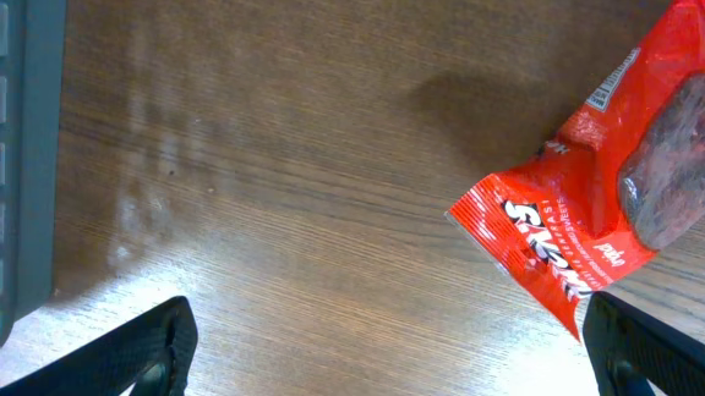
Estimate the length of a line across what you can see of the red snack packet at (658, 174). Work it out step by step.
True size ≈ 7.5 cm
Edges: (586, 100), (700, 217)
Size in the image = sqrt((700 - 586)^2 + (217 - 100)^2) = 163 px
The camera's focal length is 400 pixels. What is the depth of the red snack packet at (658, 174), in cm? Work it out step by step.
Depth = focal length * true size / size in the image = 400 * 7.5 / 163 = 18.4 cm
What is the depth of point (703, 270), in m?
0.236
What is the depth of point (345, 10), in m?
0.225
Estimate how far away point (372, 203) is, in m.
0.250
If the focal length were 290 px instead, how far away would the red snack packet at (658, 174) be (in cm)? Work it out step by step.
Depth = focal length * true size / size in the image = 290 * 7.5 / 163 = 13.3 cm
